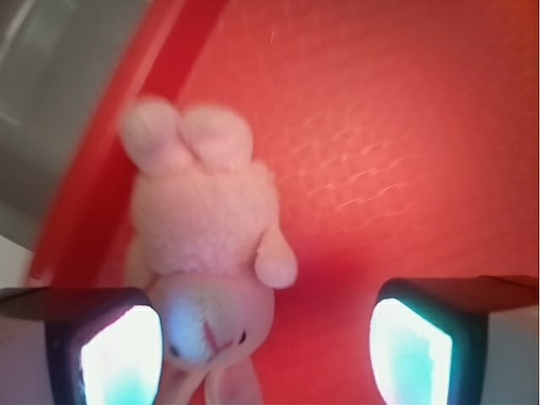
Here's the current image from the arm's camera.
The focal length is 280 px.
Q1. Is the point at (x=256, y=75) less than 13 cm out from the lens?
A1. yes

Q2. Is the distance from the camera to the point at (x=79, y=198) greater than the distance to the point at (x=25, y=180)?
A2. no

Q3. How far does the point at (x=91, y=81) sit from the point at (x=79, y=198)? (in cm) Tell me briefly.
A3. Just about 5.0 cm.

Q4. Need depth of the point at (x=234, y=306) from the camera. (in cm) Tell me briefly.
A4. Around 6.7 cm.

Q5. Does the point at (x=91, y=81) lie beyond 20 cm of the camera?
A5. no

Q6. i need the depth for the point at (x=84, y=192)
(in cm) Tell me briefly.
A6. Around 8.0 cm.

